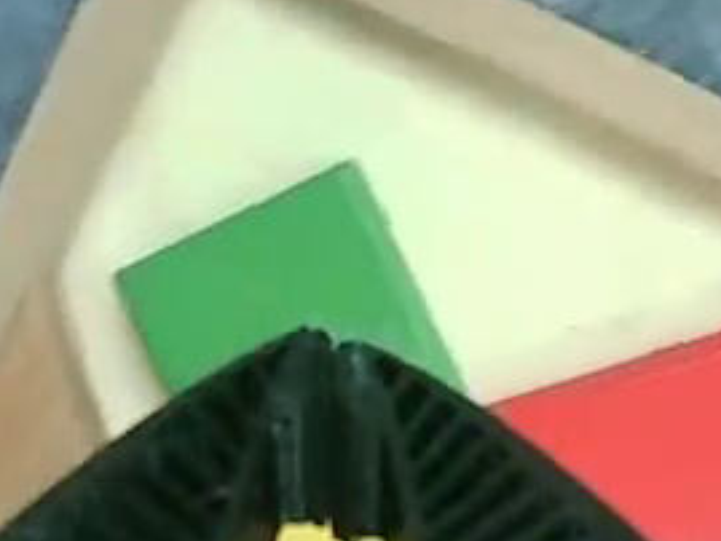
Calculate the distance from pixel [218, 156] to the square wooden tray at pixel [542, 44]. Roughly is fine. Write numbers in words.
Five centimetres.
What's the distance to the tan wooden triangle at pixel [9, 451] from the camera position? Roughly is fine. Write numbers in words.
Seventeen centimetres.
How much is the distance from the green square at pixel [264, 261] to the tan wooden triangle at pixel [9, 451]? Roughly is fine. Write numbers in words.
Four centimetres.
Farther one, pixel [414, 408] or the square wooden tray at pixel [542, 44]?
The square wooden tray at pixel [542, 44].
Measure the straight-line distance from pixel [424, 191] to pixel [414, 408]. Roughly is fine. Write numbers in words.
Five centimetres.
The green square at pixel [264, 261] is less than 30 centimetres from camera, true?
Yes.
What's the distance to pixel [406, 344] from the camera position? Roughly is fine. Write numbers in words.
Sixteen centimetres.
